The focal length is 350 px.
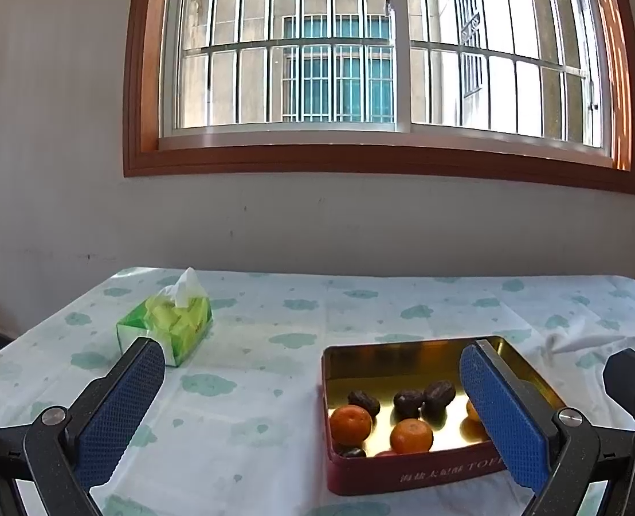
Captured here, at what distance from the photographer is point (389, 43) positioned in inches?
35.15

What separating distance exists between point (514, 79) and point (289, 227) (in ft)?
2.790

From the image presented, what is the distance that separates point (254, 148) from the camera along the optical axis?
0.813m

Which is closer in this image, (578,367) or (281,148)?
(578,367)

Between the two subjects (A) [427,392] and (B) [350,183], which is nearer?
(A) [427,392]

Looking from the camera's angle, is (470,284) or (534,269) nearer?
(470,284)

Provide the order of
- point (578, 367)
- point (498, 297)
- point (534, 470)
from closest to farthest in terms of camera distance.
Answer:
1. point (534, 470)
2. point (578, 367)
3. point (498, 297)

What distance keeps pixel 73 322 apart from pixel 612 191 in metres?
1.322

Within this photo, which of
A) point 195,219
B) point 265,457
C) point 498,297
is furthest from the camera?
point 195,219

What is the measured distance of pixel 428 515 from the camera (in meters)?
0.223

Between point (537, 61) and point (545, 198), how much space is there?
1.672 ft

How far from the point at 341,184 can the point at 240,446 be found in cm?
64.3

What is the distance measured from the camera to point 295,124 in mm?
938

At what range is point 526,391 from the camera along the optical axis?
0.257 ft

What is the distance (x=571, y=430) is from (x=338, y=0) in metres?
1.165

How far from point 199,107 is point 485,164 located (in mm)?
860

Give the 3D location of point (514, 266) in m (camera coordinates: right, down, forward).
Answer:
(0.516, 0.028, 0.823)

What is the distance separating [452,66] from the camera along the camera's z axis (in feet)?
2.972

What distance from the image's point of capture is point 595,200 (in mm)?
752

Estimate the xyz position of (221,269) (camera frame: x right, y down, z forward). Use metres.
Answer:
(-0.254, 0.031, 0.913)

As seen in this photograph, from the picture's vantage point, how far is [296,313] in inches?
23.43

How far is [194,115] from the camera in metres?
1.011

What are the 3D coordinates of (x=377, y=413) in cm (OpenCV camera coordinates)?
(6.3, 16.3, 34.1)
